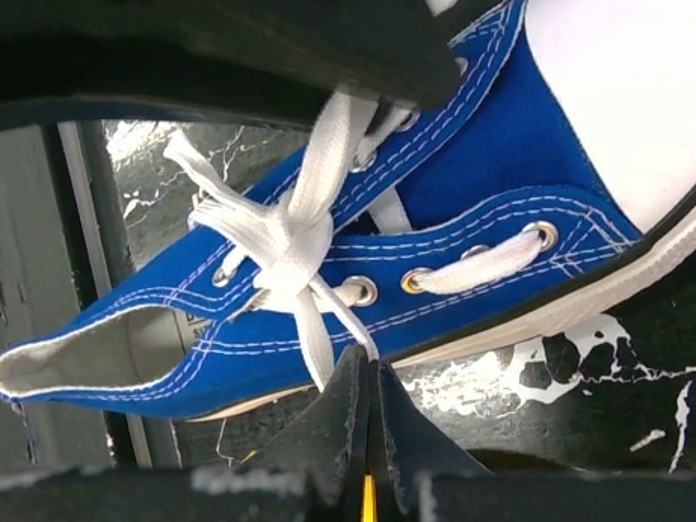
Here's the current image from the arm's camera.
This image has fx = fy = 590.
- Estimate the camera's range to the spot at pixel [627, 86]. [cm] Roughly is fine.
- 14 cm
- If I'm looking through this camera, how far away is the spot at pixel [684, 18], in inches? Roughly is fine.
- 5 in
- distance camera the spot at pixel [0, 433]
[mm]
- 339 mm
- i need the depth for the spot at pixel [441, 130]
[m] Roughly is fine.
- 0.15 m
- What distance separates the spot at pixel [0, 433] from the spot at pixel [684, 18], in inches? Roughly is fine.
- 15 in
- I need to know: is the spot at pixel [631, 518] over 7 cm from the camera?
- No
